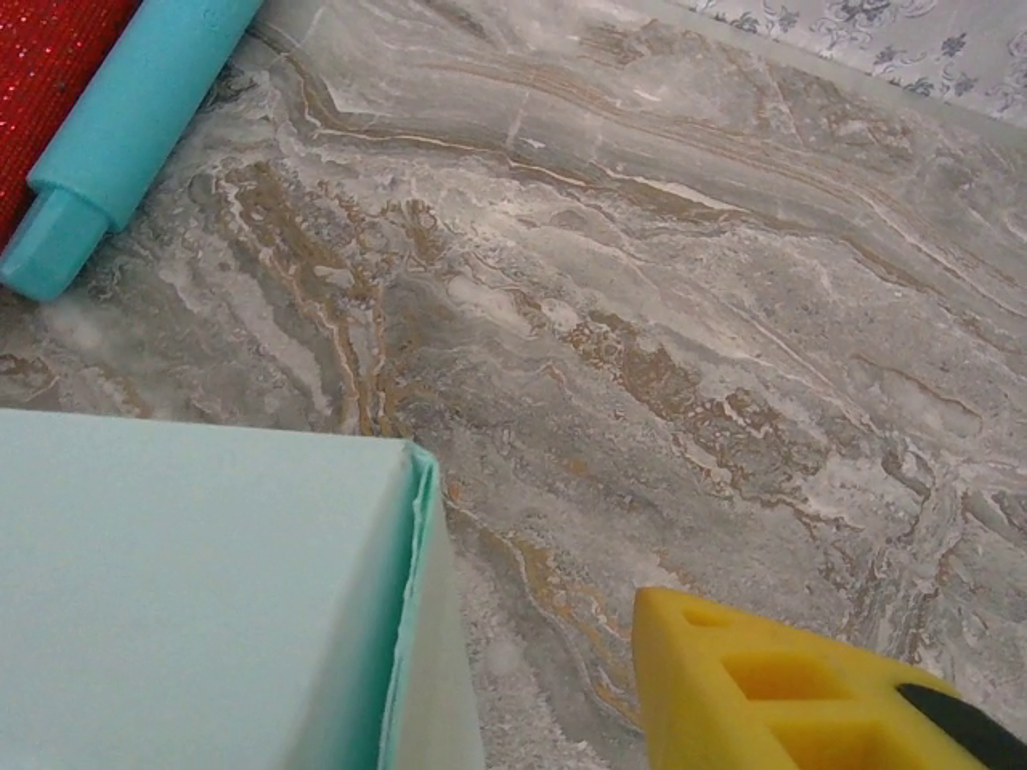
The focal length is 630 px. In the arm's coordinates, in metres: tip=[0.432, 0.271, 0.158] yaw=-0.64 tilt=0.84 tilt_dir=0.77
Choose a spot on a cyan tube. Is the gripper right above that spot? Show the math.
Cyan tube: at (119, 135)
Spot straight below the gripper: (456, 634)
Offset right in the picture ≈ -0.127 m
Offset up in the picture ≈ 0.169 m
Picture right, in the arm's axes = (cos(yaw), sin(yaw)) = (cos(-0.64), sin(-0.64)) = (0.802, -0.597)
Picture up, in the arm's axes = (-sin(yaw), cos(yaw)) = (0.597, 0.802)
Move = offset right × picture right + offset up × picture up = -0.127 × (0.802, -0.597) + 0.169 × (0.597, 0.802) = (-0.001, 0.211) m
Goal = tip + move = (0.432, 0.271) + (-0.001, 0.211) = (0.431, 0.482) m
Distance to move = √((-0.001)² + 0.211²) = 0.211 m
Lined up (within 0.02 m)? 0.211 ≥ 0.02, so no
